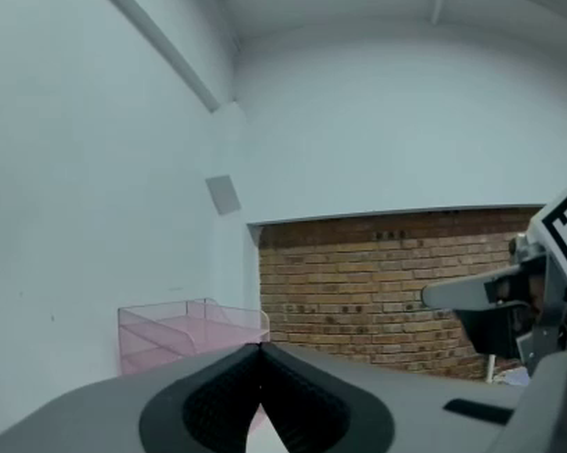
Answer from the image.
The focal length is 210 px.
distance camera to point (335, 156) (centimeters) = 112.4
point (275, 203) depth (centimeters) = 113.3
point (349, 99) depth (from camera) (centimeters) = 118.5
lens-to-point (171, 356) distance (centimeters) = 28.4
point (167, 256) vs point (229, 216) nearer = point (167, 256)
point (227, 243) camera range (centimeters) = 109.5
